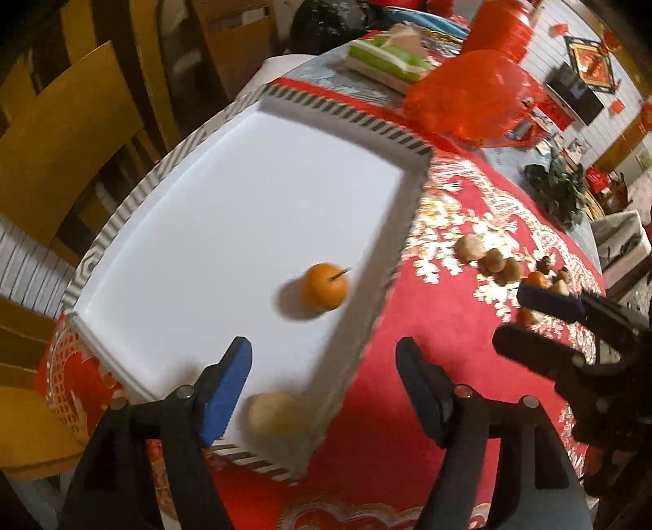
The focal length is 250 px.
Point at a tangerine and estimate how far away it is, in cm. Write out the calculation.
Pixel: (326, 291)
Edge pixels: (324, 311), (328, 263)
Size in the image = √((328 − 324)² + (311 − 263)²) = 48 px
Real size ≈ 3.3 cm
Distance from the camera = focal length × real size ÷ size in the image = 250 × 3.3 ÷ 48 = 17.2 cm
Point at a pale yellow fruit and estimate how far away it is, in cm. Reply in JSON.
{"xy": [274, 413], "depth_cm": 13.9}
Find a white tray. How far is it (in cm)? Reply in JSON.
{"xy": [346, 110], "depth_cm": 24.0}
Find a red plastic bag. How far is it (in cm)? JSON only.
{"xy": [468, 94], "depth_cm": 23.8}
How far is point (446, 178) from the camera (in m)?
0.272
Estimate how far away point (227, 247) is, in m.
0.192
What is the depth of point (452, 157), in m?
0.293
